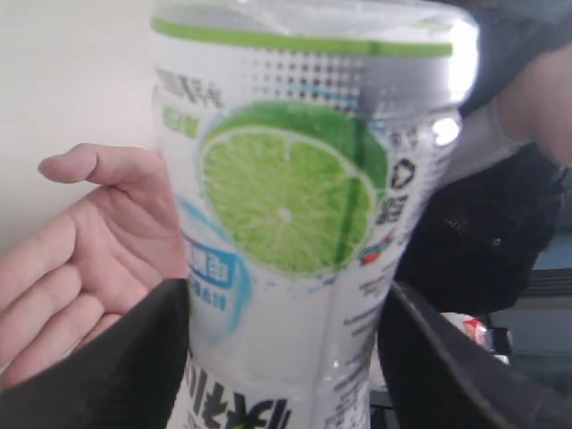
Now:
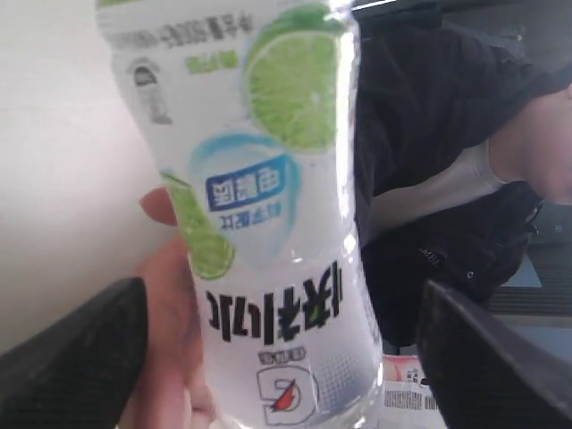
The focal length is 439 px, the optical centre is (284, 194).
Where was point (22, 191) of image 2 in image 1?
out of view
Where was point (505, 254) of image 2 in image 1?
[534, 214]
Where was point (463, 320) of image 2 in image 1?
on the gripper
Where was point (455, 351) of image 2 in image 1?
on the gripper
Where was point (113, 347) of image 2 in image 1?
on the gripper
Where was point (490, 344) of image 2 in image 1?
on the gripper
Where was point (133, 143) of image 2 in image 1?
[93, 133]
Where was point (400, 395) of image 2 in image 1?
hidden
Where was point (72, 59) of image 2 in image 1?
[32, 75]
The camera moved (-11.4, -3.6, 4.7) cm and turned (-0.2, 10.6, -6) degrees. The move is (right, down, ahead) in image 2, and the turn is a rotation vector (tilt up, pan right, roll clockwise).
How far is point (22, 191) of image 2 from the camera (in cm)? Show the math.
Match in image 1: out of view, so can't triangulate
Depth ≈ 19.7 cm
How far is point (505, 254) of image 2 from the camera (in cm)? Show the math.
Match in image 1: (534, 214)
Lens distortion: small
Without the rotation = (534, 214) rotated by (0.2, -10.6, 6) degrees = (433, 231)
Shift in x = 433 - 505 = -72 px
Pixels from centre = 433 - 284 = 149 px
Depth = (focal length * move right - pixels from centre * move ahead) / shift = (439 * (-11.4) - 149 * 4.7) / (-72) = (-5004.6 - 700.3) / (-72) = -5704.9 / (-72) = 79.2 cm
